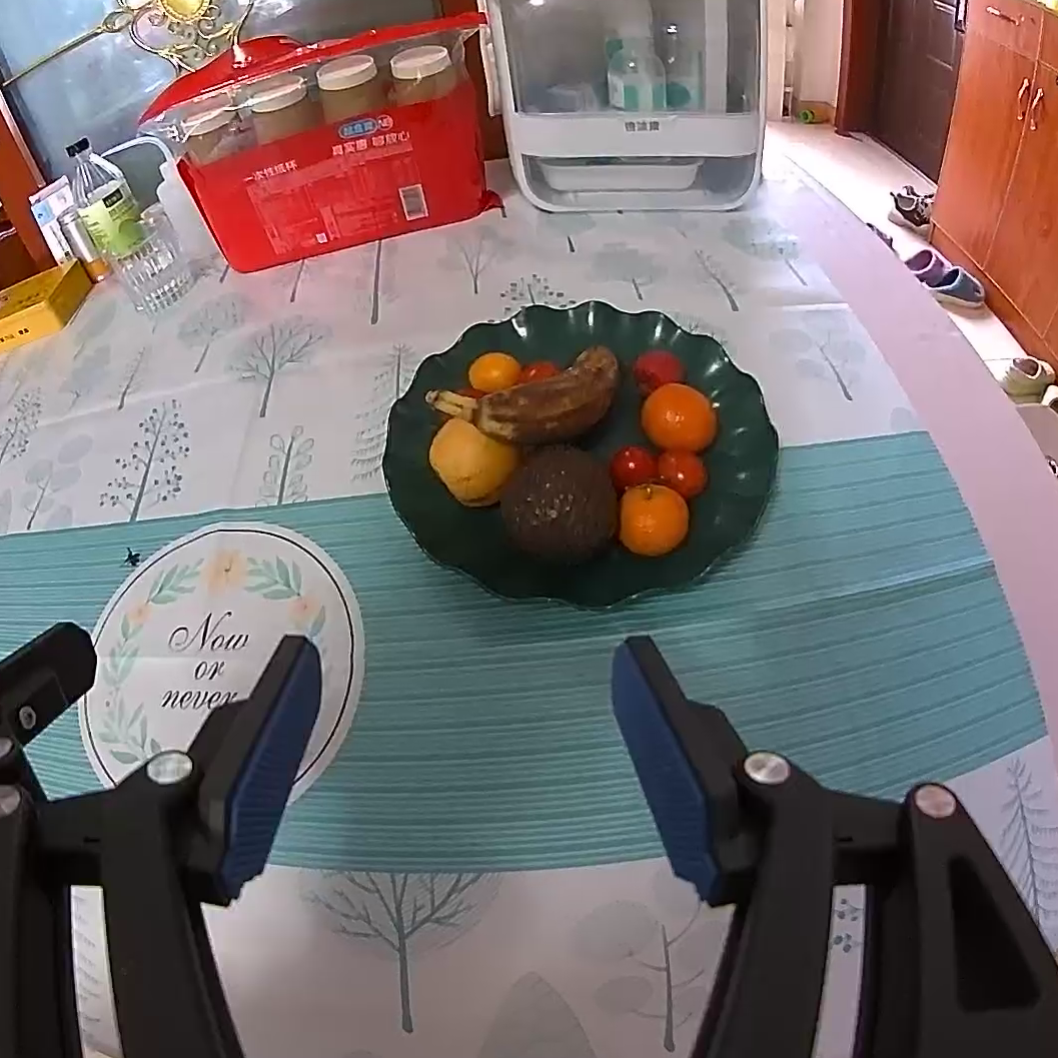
Would shoving the dark green wavy plate at (x=745, y=500) rightward bring it closer to the middle of the picture?
A. yes B. no
B

Mirror this picture across its vertical midline: is the dark green wavy plate at (x=745, y=500) now left or right of centre?
A. right B. left
B

